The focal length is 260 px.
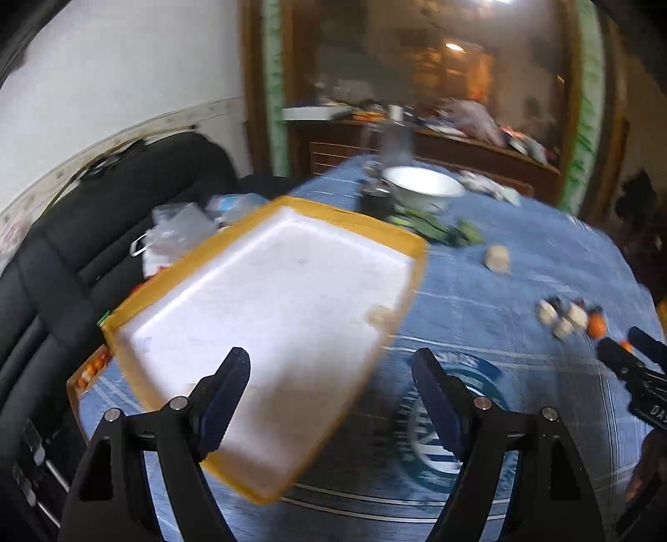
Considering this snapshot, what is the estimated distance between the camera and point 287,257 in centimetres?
33.2

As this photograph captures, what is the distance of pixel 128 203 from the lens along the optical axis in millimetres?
672

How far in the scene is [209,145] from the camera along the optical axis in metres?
0.95

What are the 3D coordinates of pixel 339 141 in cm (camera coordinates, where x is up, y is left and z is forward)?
(59.5, -3.7, 97.8)

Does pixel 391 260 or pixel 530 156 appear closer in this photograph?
pixel 391 260

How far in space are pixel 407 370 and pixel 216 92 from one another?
1567 mm

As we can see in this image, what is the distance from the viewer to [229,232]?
1.014 ft

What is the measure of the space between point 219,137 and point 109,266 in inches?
37.65

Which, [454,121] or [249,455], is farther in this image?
[454,121]

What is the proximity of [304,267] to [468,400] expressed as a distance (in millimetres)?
265

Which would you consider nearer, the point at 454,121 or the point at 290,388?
the point at 290,388

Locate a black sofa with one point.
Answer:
(62, 259)

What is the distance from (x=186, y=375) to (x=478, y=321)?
1.014ft

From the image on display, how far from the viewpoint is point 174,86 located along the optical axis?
799 mm

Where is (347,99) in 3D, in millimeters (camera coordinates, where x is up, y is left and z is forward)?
(887, -81, 1020)

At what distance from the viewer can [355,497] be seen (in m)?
0.14

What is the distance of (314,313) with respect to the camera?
0.26 m

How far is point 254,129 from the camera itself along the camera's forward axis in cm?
113.7
